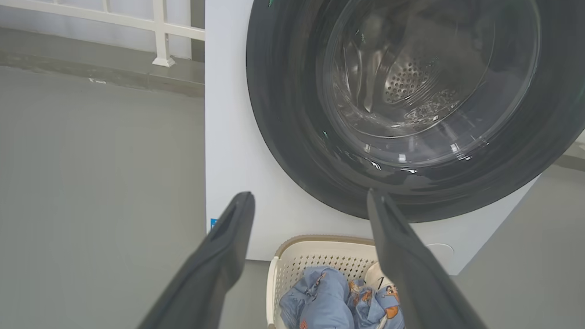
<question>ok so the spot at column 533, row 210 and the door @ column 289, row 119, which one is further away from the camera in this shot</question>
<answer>the spot at column 533, row 210</answer>
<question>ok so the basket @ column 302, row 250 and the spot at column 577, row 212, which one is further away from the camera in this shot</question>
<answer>the spot at column 577, row 212</answer>
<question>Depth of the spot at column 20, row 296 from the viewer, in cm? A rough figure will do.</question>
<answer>49 centimeters</answer>
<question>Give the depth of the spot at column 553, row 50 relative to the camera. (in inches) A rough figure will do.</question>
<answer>13 inches</answer>
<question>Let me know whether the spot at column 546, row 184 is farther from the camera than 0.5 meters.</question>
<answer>yes</answer>
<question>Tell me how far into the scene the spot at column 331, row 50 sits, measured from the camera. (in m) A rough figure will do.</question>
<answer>0.37 meters</answer>
